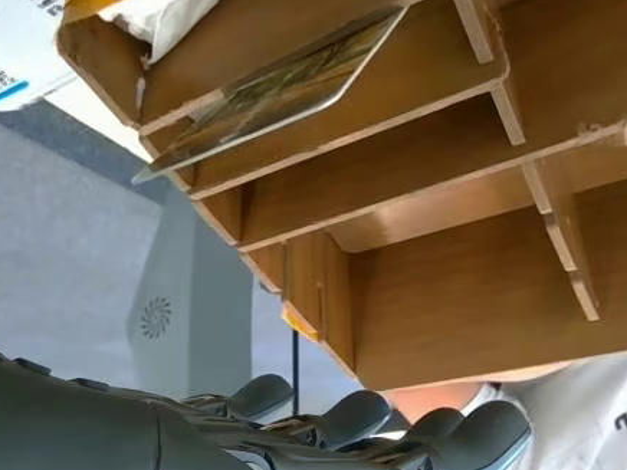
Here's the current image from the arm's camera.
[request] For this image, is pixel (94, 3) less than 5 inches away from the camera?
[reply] Nope.
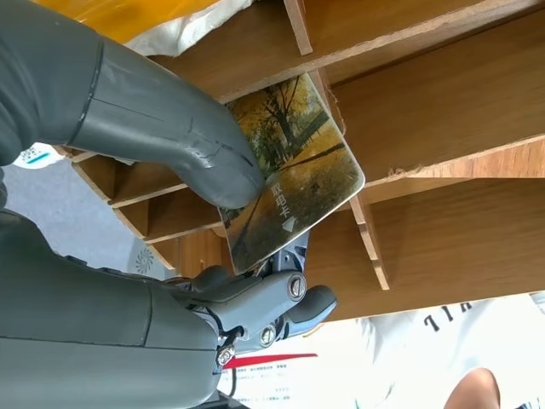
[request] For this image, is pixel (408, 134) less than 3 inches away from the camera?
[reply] Nope.
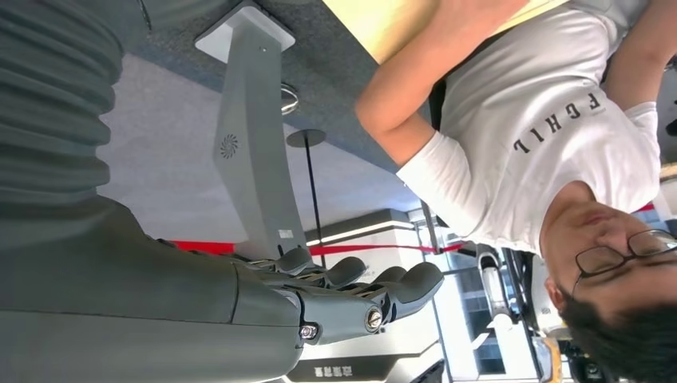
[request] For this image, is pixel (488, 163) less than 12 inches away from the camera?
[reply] Nope.
